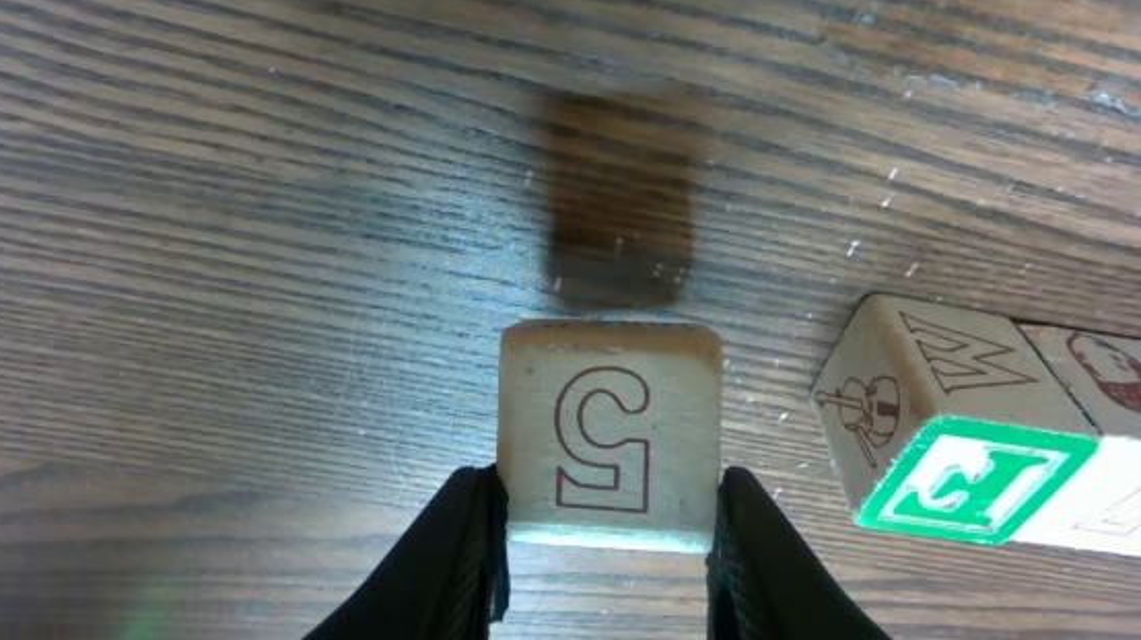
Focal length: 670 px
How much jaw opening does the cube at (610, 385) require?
3.0 centimetres
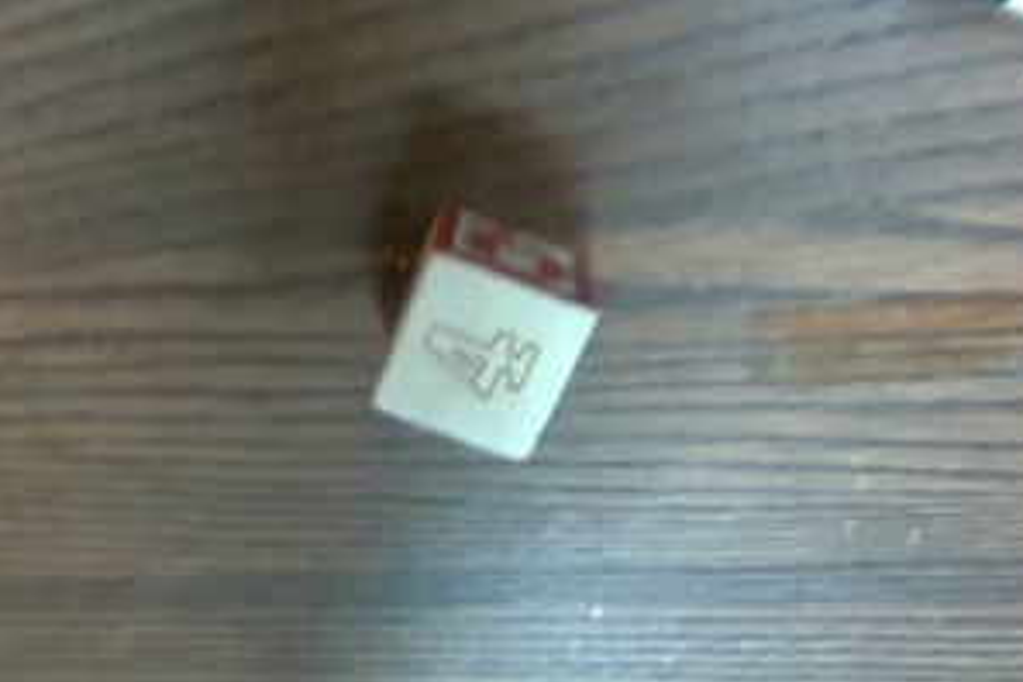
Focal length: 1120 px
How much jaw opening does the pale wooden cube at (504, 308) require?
2.9 centimetres
